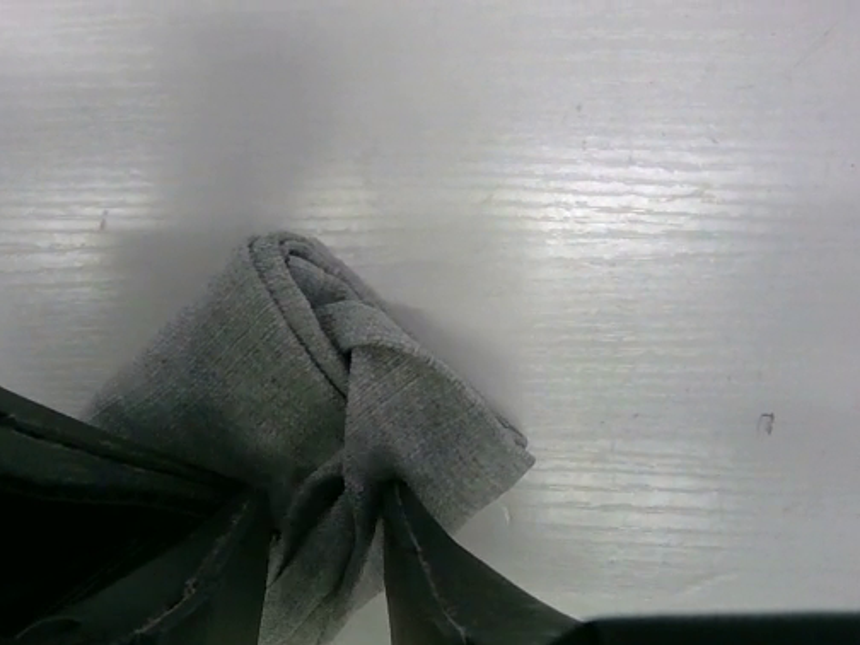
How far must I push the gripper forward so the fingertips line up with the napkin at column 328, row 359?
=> 2.0 centimeters or so.
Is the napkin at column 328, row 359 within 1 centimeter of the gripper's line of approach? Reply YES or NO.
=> NO
